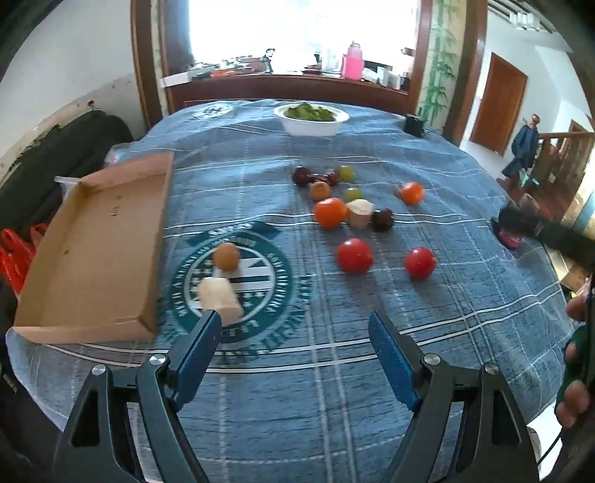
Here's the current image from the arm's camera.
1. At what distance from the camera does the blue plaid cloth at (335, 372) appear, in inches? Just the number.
6.0
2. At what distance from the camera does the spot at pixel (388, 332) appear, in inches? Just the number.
3.5
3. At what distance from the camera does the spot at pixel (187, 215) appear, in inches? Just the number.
10.4
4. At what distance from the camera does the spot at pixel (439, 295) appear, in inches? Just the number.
7.8
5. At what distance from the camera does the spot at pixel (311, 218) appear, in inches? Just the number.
10.4
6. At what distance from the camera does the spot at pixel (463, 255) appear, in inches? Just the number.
9.2
